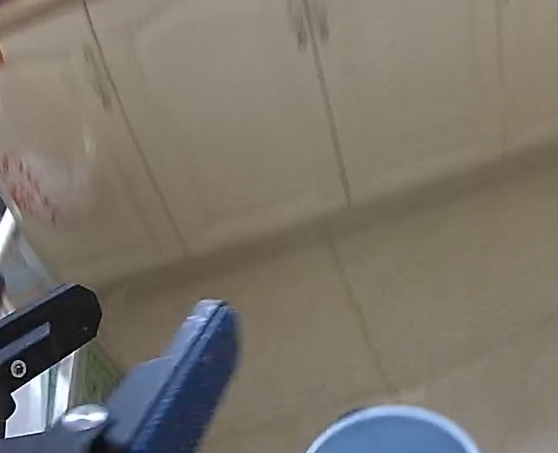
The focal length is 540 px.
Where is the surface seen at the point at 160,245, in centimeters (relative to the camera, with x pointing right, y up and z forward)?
(-30.9, -5.3, 137.4)

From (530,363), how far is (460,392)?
16.0 cm

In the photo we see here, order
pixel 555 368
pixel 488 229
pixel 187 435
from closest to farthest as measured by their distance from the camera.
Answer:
pixel 187 435, pixel 555 368, pixel 488 229

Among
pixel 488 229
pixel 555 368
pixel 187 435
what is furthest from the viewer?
pixel 488 229

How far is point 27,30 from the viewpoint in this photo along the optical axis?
0.992 m

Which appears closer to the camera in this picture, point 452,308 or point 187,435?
point 187,435

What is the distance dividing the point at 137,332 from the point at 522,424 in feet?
3.099

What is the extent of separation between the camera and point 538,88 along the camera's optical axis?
125.5 centimetres

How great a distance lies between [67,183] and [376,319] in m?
0.792

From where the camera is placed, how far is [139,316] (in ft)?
4.607

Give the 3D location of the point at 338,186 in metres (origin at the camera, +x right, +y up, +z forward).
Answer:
(0.150, 0.101, 1.351)

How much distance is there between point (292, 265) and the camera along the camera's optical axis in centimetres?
140.3

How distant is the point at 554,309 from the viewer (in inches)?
42.15

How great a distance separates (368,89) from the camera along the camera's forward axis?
119.2 cm

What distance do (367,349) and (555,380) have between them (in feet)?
1.341

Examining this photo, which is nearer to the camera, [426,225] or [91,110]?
[91,110]

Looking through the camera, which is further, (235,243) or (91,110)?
(235,243)

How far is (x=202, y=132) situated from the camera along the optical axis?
1.200 metres

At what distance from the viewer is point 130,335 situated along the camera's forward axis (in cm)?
136.2

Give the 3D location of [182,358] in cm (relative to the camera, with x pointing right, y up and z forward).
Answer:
(-2.0, -2.6, 10.5)

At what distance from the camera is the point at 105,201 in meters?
1.272

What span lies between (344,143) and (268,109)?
213mm

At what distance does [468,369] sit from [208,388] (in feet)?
3.416
